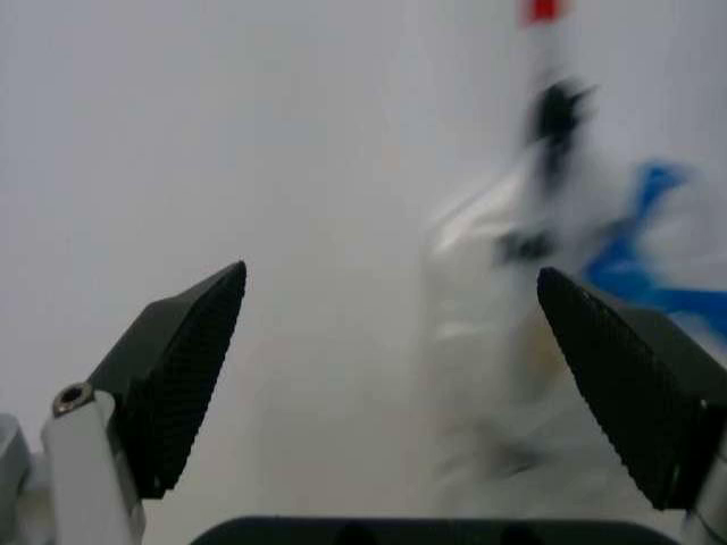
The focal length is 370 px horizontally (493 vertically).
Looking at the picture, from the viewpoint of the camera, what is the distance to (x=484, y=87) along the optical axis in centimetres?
38.8

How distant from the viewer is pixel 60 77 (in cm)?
32.4
